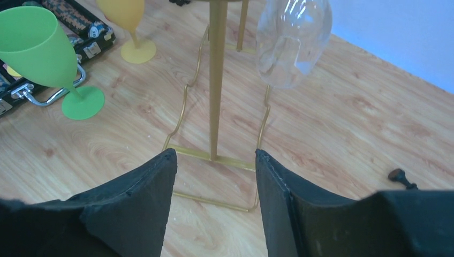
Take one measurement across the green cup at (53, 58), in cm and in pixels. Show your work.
Actual span ~ 7.1 cm
Edge pixels: (24, 77), (72, 47)
Span in pixels = sqrt((72 - 24)**2 + (77 - 47)**2) = 57 px
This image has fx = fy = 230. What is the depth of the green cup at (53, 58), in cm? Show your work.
Distance = focal length * actual span / span in pixels = 230 * 7.1 / 57 = 28.6 cm
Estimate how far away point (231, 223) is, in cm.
34.7
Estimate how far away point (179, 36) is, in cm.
51.7
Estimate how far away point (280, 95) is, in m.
0.46
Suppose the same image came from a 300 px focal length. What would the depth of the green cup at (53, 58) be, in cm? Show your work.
Distance = focal length * actual span / span in pixels = 300 * 7.1 / 57 = 37.4 cm
